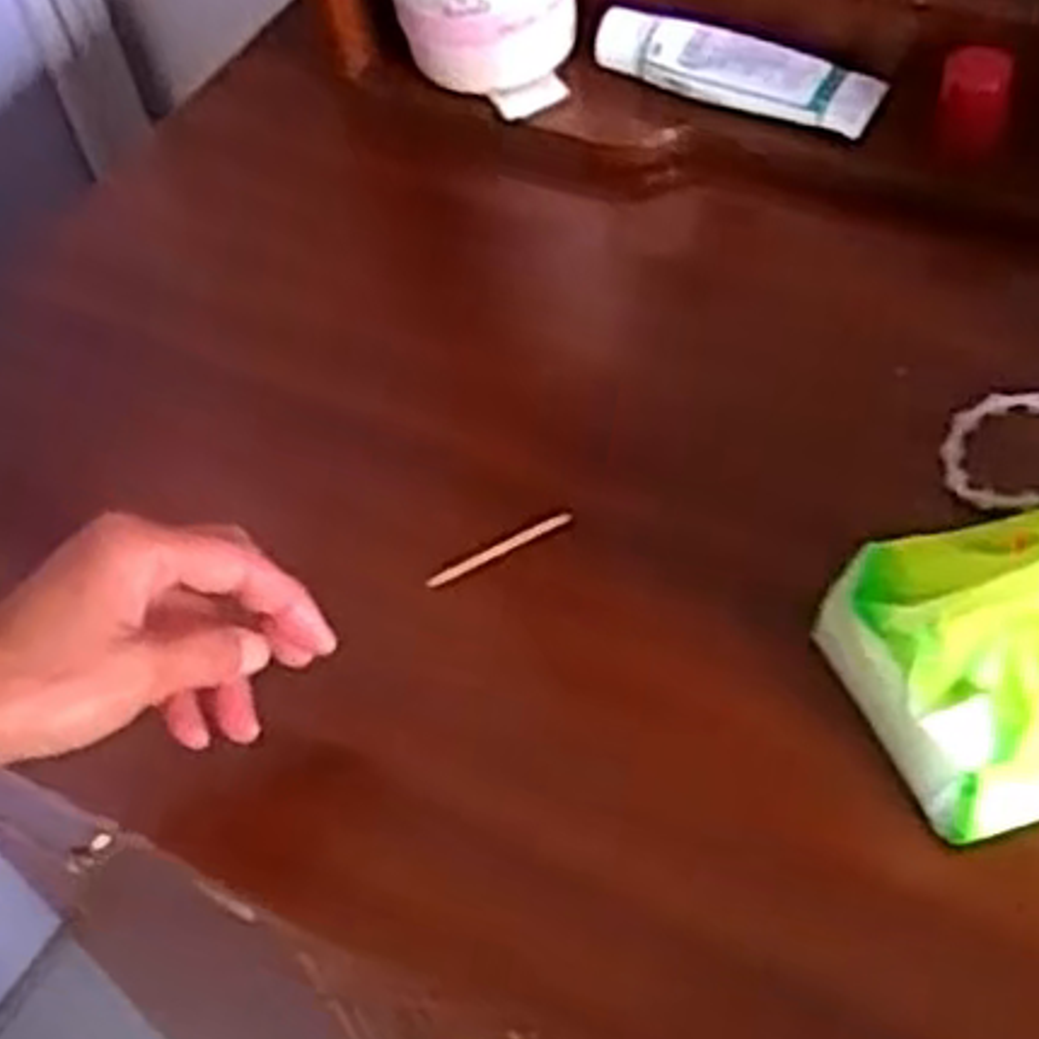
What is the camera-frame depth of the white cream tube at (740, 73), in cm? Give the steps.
Opposite edges: (593, 33), (881, 107)
Physical size across the line of sight ~ 13.7 cm
Apparent size = sqrt((881 - 593)**2 + (107 - 33)**2) = 297 px
Focal length ~ 1550 px
Depth = focal length * physical size / apparent size = 1550 * 13.7 / 297 = 71.5 cm
